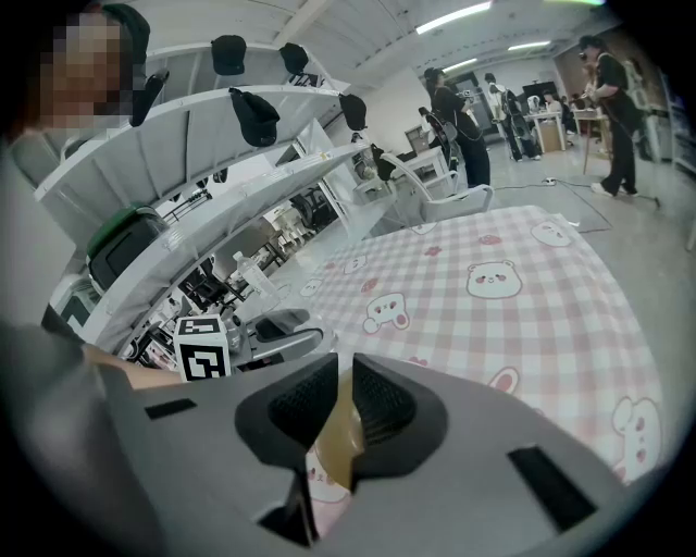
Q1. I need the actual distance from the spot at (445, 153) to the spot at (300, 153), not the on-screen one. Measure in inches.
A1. 56.8 inches

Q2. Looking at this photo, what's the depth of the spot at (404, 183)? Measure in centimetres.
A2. 343.5 centimetres

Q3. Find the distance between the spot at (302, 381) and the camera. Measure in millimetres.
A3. 71 millimetres

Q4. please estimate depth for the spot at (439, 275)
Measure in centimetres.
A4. 26.4 centimetres

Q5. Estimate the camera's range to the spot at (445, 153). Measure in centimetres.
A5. 131.4 centimetres

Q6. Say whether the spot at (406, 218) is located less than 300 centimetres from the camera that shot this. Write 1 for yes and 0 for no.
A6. 1

